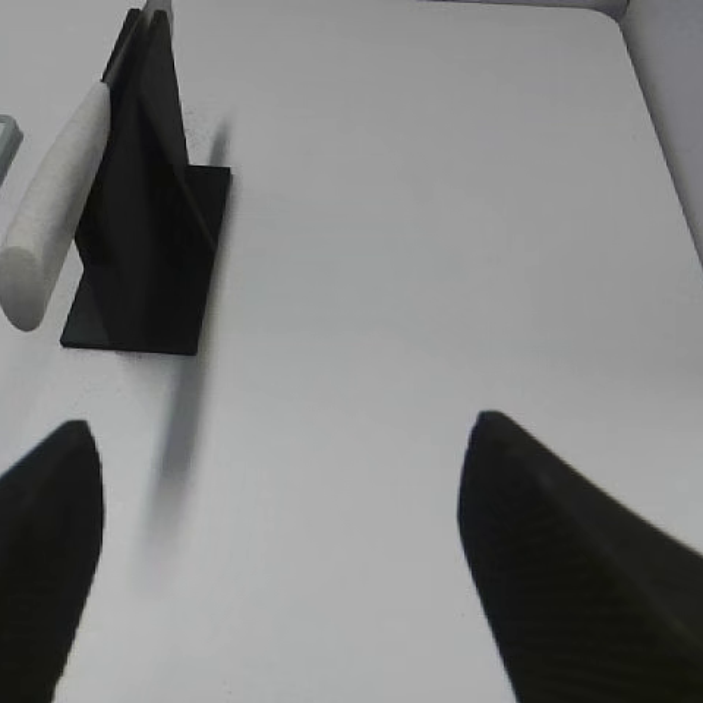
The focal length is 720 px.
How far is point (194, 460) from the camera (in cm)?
37.4
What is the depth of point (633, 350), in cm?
41.8
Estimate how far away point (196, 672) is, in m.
0.315
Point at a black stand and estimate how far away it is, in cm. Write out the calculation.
Location: (154, 208)
Edges: (127, 351), (176, 80)
Apparent size = sqrt((176 - 127)**2 + (351 - 80)**2) = 275 px
Real size ~ 17.0 cm
Depth = focal length * real size / apparent size = 720 * 17.0 / 275 = 44.5 cm
